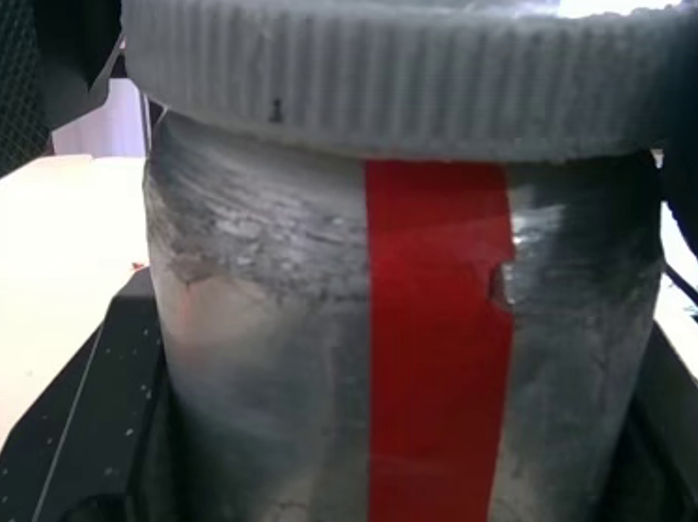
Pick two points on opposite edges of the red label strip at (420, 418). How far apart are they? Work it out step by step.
Physical size ≈ 1.0 cm
Opposite edges: (371, 418), (503, 419)
Size in pixels = √((503 − 371)² + (419 − 418)²) = 132 px
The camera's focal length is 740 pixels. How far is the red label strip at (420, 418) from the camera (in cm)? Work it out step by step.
Distance = focal length × physical size ÷ size in pixels = 740 × 1.0 ÷ 132 = 5.6 cm
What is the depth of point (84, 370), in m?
0.07
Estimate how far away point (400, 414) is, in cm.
5.6
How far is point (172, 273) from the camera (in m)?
0.06
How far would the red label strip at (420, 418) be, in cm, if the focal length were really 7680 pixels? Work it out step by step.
Distance = focal length × physical size ÷ size in pixels = 7680 × 1.0 ÷ 132 = 58.2 cm
